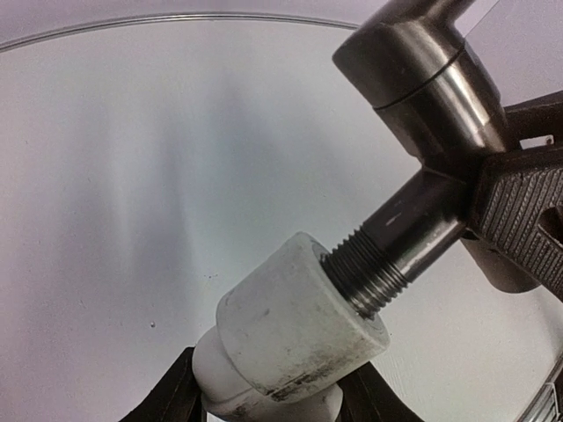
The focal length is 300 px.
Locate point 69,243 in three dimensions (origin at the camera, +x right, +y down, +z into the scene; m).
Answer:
(-0.174, 0.032, 0.212)

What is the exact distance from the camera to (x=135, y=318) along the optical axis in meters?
0.21

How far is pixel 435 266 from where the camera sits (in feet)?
1.02

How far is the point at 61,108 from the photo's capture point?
253 millimetres

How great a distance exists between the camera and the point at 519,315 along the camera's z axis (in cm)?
32.9

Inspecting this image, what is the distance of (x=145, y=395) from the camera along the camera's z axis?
0.611 ft

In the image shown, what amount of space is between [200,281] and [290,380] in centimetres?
18.4

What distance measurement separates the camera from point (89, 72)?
0.28 meters

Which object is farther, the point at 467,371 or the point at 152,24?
the point at 152,24

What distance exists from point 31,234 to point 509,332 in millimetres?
584

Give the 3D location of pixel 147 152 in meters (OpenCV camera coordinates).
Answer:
(-0.120, -0.050, 0.264)

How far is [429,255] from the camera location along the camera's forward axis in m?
0.06

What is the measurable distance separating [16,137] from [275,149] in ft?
0.93

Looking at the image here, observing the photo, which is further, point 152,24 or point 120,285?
point 152,24

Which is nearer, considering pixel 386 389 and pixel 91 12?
pixel 386 389

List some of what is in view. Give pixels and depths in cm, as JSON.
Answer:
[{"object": "white plastic fitting", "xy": [290, 330], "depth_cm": 6.3}, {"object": "dark metal faucet", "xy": [422, 105], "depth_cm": 5.3}]

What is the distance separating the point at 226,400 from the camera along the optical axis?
67 mm

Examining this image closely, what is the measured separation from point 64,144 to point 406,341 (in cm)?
39.6
